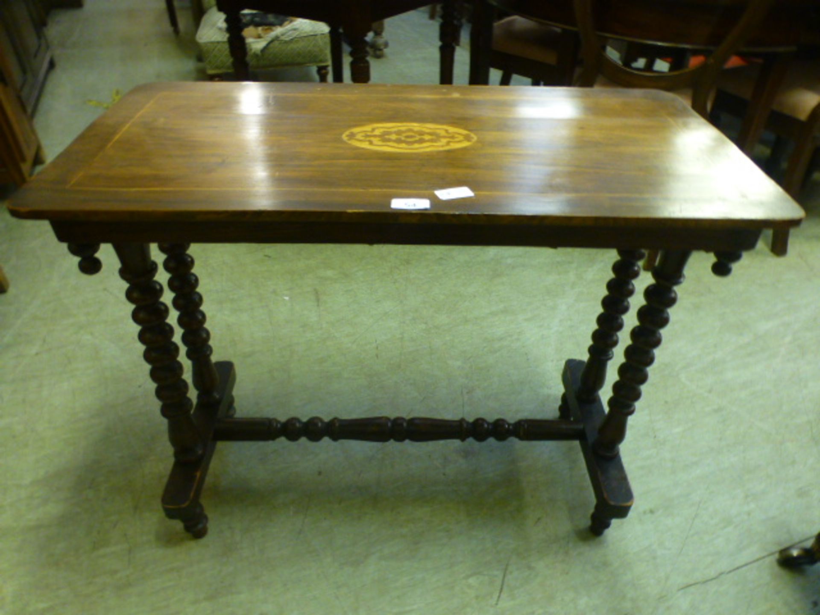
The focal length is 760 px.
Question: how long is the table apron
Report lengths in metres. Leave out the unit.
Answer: 0.880

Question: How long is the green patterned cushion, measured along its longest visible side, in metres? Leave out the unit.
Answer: 0.462

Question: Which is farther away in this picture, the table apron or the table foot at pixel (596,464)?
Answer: table foot

